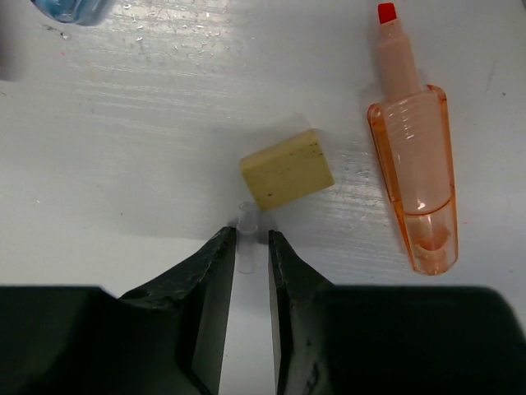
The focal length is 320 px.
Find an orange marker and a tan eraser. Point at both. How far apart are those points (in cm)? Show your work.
Orange marker: at (413, 164), depth ≈ 12.1 cm
Tan eraser: at (288, 169), depth ≈ 12.4 cm
Difference across the image ≈ 4.7 cm
Depth difference = 12.4 - 12.1 = 0.3 cm
Distance = sqrt(difference across the image^2 + depth difference^2) = sqrt(4.7^2 + 0.3^2) = 4.7 cm
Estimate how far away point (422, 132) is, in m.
0.116
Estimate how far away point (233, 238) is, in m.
0.143
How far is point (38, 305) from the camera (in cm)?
3.3
